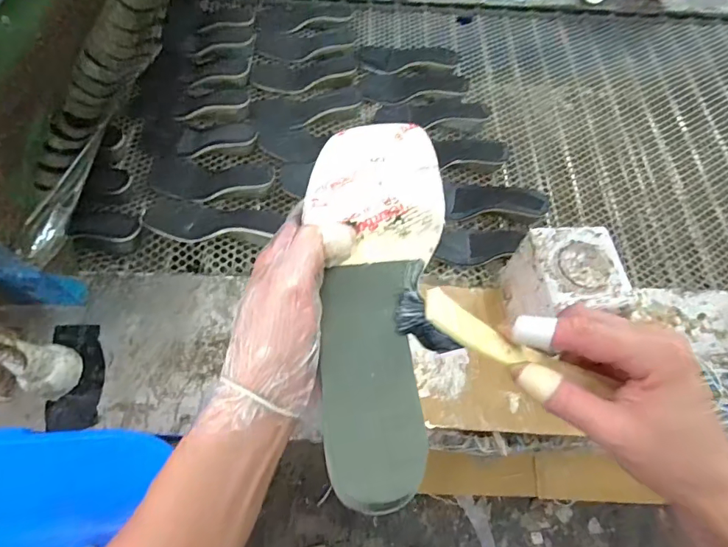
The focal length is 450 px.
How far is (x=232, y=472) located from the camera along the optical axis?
0.717ft

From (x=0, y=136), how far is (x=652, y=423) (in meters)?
0.65

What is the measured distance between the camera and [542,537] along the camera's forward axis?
120.1 cm

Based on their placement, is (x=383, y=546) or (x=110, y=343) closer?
(x=110, y=343)

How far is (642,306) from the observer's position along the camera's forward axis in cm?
72.0

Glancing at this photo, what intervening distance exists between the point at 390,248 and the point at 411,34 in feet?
3.14

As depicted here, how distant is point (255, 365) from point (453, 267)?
561mm

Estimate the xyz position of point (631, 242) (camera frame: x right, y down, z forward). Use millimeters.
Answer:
(478, -55, 807)

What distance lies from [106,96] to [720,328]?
1039mm

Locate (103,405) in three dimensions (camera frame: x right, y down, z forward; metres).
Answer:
(-0.361, 0.182, 0.626)

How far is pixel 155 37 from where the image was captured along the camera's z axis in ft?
2.63

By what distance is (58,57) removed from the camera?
1.969 ft

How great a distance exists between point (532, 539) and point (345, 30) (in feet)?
4.44

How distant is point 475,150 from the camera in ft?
2.79

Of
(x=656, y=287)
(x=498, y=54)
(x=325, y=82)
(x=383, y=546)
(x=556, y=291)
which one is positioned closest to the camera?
(x=556, y=291)

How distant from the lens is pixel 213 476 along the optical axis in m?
0.22

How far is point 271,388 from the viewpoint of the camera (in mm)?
214

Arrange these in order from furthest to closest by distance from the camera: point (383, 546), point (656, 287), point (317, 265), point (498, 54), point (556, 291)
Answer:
point (383, 546) > point (498, 54) > point (656, 287) > point (556, 291) > point (317, 265)

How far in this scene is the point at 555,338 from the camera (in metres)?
0.24

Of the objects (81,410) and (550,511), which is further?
(550,511)

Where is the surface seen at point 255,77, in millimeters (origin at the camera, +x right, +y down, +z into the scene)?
(-224, -405, 937)

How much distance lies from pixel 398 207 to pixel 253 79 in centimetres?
80.6

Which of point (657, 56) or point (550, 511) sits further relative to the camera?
point (550, 511)
